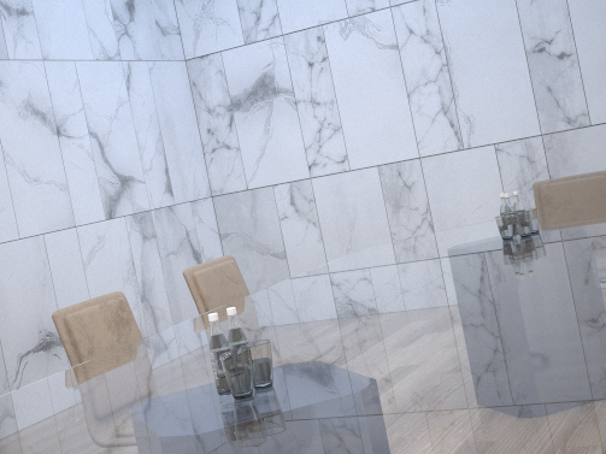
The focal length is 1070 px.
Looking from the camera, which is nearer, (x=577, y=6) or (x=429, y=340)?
(x=429, y=340)

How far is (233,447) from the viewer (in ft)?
7.38

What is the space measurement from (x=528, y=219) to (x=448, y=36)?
11.8 feet

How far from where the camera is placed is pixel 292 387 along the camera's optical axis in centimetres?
274

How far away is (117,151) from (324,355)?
5618 mm

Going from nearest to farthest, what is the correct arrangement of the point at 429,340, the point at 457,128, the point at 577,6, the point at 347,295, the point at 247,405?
the point at 247,405
the point at 429,340
the point at 347,295
the point at 577,6
the point at 457,128

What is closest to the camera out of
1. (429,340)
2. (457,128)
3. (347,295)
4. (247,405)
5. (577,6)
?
(247,405)

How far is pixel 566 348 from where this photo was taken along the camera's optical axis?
2.59m

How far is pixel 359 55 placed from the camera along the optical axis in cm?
881

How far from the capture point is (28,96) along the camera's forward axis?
754 cm

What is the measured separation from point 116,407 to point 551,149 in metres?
5.96

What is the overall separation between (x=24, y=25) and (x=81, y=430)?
5482 mm

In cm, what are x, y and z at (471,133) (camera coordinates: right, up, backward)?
(133, 75, -850)

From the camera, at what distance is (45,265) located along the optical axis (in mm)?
7451

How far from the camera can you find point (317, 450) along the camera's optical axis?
210cm

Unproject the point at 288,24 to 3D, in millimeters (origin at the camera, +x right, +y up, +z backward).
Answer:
(-124, 1727, -9047)

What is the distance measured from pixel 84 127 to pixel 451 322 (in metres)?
5.37

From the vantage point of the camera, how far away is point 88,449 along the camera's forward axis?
247cm

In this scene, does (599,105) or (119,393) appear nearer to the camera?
(119,393)

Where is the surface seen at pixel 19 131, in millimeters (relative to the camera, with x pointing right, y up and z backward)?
(-1987, 667, -7404)

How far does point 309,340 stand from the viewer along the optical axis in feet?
11.2

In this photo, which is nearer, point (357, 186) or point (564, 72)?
point (564, 72)

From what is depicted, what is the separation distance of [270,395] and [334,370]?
0.78 ft
